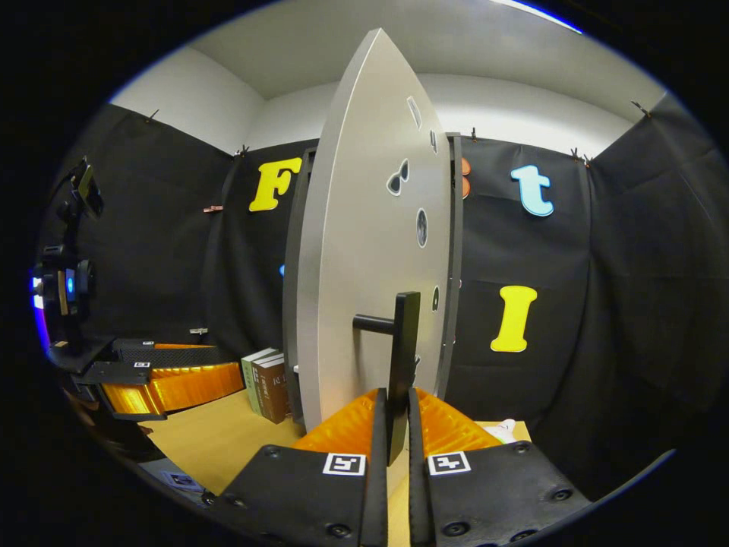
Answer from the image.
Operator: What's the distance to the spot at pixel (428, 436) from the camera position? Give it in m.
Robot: 0.079
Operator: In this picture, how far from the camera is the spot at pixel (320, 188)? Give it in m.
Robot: 0.130
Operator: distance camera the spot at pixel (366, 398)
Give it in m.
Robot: 0.125
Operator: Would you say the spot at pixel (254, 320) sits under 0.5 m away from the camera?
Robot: nope
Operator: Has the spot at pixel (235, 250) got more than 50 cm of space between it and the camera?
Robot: yep
